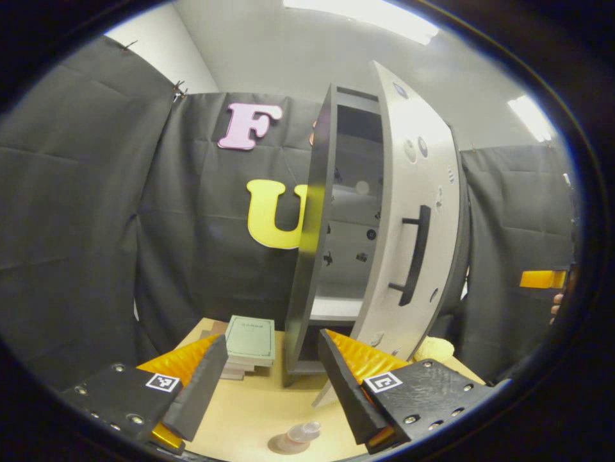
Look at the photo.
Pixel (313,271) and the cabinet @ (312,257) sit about 35 millimeters from each other.
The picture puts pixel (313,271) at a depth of 408 millimeters.
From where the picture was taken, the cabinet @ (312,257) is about 429 millimeters away.
